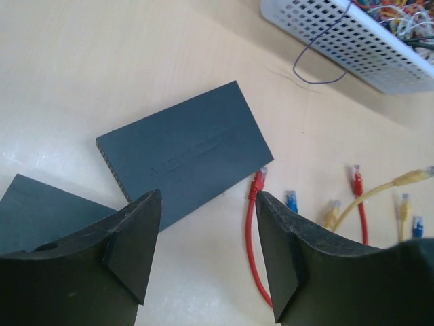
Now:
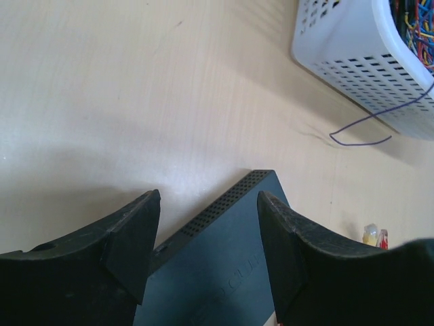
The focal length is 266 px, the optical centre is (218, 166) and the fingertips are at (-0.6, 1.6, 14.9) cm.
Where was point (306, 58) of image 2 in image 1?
[268, 11]
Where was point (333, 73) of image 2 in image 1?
[292, 21]
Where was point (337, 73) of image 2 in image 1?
[294, 21]
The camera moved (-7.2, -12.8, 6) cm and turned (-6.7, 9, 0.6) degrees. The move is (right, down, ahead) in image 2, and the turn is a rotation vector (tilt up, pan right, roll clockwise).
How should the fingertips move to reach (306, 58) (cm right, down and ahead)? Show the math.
Same point in image 1: (268, 11)
Lens distortion: small
Corrected for the turn = (268, 11) rotated by (6.7, -9, -0.6) degrees = (226, -31)
Shift in y = -31 − 58 = -89 px
Pixels from centre = -31 − 166 = -197 px
Depth = (focal length × move down − pixels from centre × move ahead) / shift = (266 × (-12.8) − (-197) × 6) / (-89) = (-3404.8 − (-1182)) / (-89) = -2222.8 / (-89) = 25.0 cm
Right of the camera = (x − centre x) × depth / focal length = (306 − 218) × 25.0 / 266 = 8.3 cm
Down from the camera = (y − centre y) × depth / focal length = (58 − 166) × 25.0 / 266 = -10.2 cm
Offset = (right, down, depth) − fingertips = (8.3, -10.2, 25.0) − (-0.6, 1.6, 14.9) = (8.9, -11.8, 10.1) cm
If I closed now, would that point be between the fingertips? no
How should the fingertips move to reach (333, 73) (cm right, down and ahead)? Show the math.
Same point in image 1: (292, 21)
Lens distortion: small
Corrected for the turn = (292, 21) rotated by (6.7, -9, -0.6) degrees = (251, -17)
Shift in y = -17 − 73 = -90 px
Pixels from centre = -17 − 166 = -183 px
Depth = (focal length × move down − pixels from centre × move ahead) / shift = (266 × (-12.8) − (-183) × 6) / (-90) = (-3404.8 − (-1098)) / (-90) = -2306.8 / (-90) = 25.6 cm
Right of the camera ≈ 11.2 cm
Down from the camera ≈ -9.1 cm
Offset = (right, down, depth) − fingertips = (11.2, -9.1, 25.6) − (-0.6, 1.6, 14.9) = (11.8, -10.7, 10.7) cm
If I closed now, would that point be between the fingertips? no
